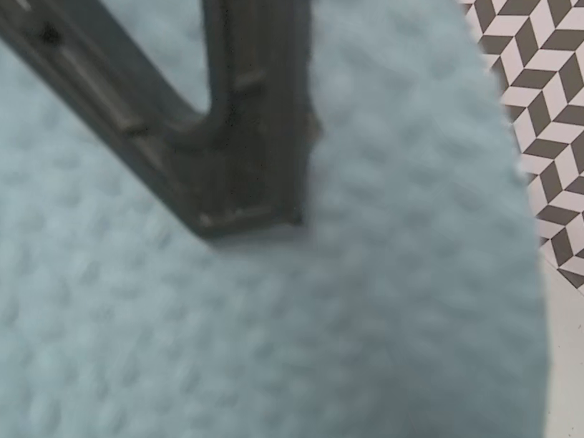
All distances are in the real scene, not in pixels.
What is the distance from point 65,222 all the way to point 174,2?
27 mm

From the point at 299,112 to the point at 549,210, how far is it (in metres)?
0.475

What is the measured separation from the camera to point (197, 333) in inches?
2.26

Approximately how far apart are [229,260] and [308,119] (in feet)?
0.060

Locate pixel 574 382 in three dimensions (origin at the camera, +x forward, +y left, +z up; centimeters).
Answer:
(43.6, -23.0, -12.4)

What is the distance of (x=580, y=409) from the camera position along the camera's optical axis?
1.393ft

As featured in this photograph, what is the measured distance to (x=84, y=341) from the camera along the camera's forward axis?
0.179 feet

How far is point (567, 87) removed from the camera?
0.427 metres

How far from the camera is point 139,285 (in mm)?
56

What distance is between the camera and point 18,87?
0.175 ft

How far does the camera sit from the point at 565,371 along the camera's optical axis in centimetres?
43.9

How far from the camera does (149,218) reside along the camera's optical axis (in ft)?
0.183

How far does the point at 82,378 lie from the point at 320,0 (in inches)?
1.92

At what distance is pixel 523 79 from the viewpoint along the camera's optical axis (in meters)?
0.445

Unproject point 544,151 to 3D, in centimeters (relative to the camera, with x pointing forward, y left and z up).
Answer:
(45.5, -22.2, 5.8)

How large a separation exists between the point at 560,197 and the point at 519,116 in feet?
0.249

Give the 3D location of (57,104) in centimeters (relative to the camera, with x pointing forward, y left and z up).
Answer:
(5.4, 2.8, 1.3)

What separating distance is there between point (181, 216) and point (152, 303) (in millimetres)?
10
